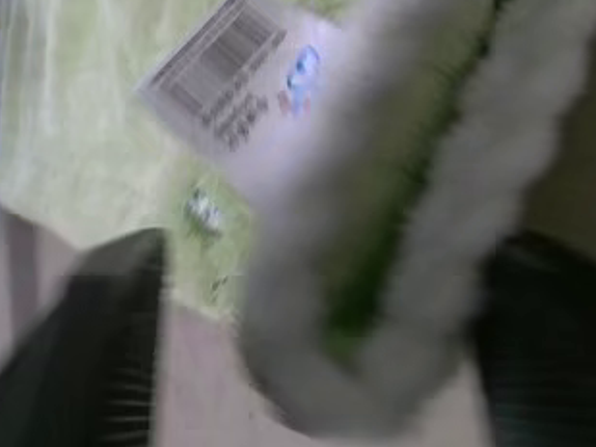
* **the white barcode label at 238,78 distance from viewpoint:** 5 inches
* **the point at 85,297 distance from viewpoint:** 3 inches
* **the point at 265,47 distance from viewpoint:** 5 inches
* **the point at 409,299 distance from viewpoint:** 3 inches
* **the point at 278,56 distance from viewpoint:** 5 inches
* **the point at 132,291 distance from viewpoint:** 3 inches
